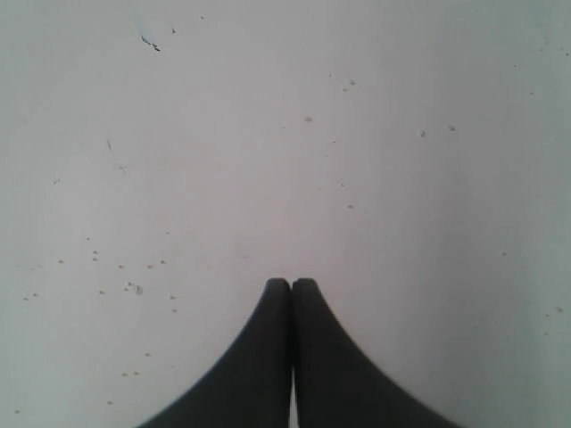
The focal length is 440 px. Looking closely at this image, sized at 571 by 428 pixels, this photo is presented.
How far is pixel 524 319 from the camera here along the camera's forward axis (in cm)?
27.3

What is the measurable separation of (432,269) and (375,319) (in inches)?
1.87

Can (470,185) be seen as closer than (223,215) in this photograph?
No

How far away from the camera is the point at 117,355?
0.235 meters

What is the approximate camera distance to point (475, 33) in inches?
11.98

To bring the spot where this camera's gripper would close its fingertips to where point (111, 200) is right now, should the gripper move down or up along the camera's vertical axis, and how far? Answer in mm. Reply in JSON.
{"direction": "up", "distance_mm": 29}

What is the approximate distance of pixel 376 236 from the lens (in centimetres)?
27.0

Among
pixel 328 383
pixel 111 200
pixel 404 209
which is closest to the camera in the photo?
pixel 328 383

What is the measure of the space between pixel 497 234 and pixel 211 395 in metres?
0.259

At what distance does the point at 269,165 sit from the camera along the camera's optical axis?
0.269m

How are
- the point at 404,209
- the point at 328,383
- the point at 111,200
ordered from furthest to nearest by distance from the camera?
the point at 404,209 → the point at 111,200 → the point at 328,383

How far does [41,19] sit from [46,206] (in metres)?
0.115

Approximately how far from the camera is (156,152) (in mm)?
261

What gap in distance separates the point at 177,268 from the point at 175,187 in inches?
1.86

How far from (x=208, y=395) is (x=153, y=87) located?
0.765 ft

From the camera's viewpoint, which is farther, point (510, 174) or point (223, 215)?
point (510, 174)

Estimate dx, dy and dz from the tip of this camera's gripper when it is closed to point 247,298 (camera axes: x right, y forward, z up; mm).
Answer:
(-23, 132, -28)

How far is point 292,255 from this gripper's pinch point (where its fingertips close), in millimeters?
141

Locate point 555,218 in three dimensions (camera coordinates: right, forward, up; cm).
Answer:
(17.5, 28.6, -1.6)

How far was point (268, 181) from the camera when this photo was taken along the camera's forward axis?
267 mm

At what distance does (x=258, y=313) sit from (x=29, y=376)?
19.5 centimetres

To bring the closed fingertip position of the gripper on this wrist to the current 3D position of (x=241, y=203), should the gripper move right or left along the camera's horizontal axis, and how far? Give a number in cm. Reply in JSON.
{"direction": "left", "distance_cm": 2.7}

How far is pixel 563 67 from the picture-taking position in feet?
1.015

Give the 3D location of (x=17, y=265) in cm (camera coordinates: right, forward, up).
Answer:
(-14.3, 23.8, -3.8)

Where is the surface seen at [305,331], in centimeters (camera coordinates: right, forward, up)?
(0.4, 8.8, -2.7)

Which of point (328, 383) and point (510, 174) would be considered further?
point (510, 174)

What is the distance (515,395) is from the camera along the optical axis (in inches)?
10.32
